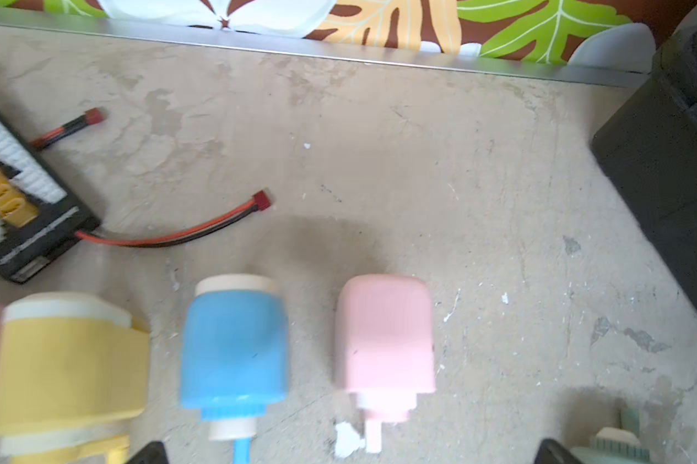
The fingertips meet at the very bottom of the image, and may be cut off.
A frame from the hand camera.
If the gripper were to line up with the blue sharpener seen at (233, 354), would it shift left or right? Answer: Confirmed: left.
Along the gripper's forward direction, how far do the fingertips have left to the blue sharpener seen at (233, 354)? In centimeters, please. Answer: Approximately 8 centimeters.
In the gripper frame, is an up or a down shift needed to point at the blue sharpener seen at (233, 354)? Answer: Move down.
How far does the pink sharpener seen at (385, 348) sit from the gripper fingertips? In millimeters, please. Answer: Something like 112 millimeters.
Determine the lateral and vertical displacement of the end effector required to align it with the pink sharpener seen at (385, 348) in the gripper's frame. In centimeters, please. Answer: It's 2 centimeters to the right and 5 centimeters down.
